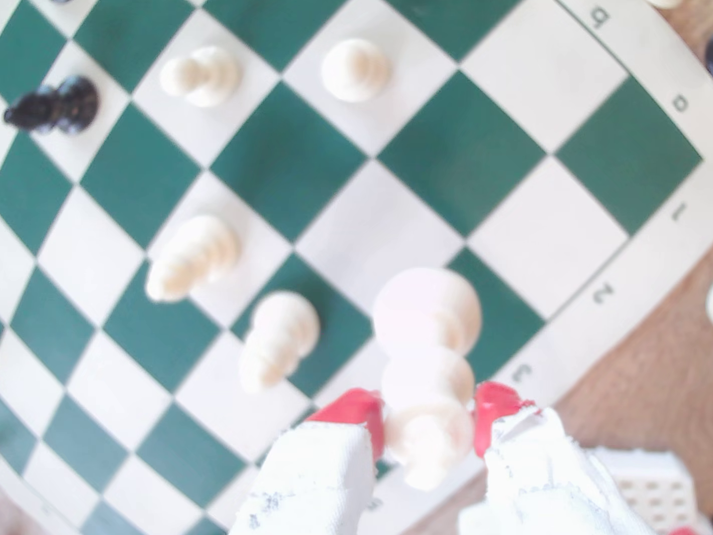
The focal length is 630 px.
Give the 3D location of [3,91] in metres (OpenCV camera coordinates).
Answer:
(-0.142, -0.069, 0.190)

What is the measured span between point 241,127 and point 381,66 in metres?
0.048

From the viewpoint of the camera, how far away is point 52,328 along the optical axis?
214mm

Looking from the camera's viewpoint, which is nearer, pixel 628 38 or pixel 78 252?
pixel 628 38

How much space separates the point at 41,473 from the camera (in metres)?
0.238

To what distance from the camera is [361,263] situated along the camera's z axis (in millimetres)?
192

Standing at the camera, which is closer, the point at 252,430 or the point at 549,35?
the point at 549,35

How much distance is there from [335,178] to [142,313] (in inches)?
3.32

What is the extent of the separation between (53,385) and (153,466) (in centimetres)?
5.4

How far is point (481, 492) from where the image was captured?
0.213 m

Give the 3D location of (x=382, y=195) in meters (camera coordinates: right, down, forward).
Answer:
(0.008, -0.022, 0.186)

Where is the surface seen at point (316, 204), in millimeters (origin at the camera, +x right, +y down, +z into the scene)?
(-12, -19, 189)

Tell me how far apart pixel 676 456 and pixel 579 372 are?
5.9cm

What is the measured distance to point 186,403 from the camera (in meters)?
0.214

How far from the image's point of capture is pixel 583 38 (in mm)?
165

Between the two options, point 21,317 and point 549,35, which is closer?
point 549,35

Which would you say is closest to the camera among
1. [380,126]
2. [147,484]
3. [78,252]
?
[380,126]

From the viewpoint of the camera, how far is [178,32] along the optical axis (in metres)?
0.179

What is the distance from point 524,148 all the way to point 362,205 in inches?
2.04

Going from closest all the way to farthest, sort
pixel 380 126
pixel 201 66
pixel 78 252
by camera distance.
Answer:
pixel 201 66 → pixel 380 126 → pixel 78 252

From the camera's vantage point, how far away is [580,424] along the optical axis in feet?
0.660

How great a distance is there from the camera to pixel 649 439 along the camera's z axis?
20.0 centimetres

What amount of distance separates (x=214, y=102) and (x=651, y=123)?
135mm
